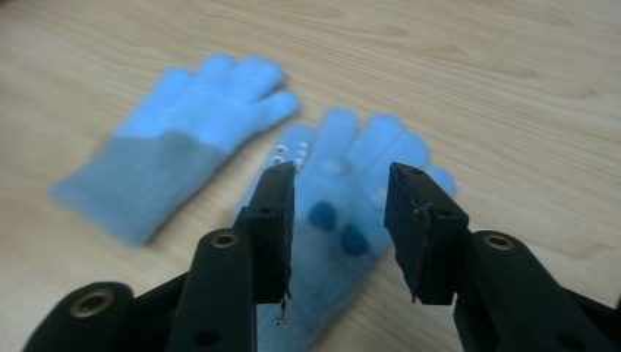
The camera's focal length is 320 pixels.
- the surface at column 261, row 192-to-surface at column 350, row 232 depth gap: 6 centimetres.
- the surface at column 75, row 273-to-surface at column 57, row 156 depth gap: 3 centimetres.
- depth reading for the surface at column 431, row 321: 13 centimetres.
- depth of the surface at column 377, row 253: 15 centimetres.
- the surface at column 353, row 214 z distance from camera: 15 centimetres.
